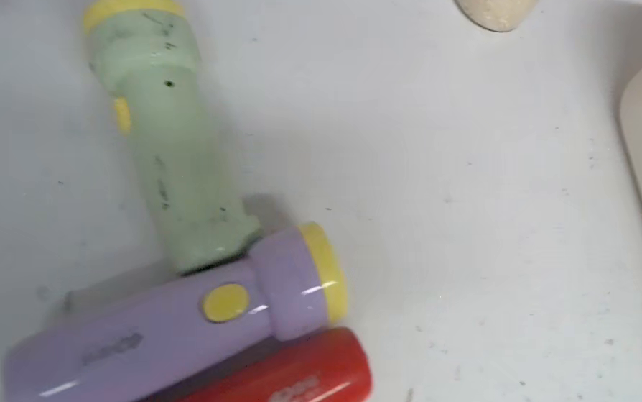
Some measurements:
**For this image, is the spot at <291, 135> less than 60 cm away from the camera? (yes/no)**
yes

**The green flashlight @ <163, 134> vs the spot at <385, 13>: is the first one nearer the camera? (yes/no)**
yes

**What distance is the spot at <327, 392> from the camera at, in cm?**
21.0 cm

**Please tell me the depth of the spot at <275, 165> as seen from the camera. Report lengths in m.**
0.277 m

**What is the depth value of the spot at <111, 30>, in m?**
0.238 m

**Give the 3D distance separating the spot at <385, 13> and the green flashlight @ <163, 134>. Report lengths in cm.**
16.8 cm

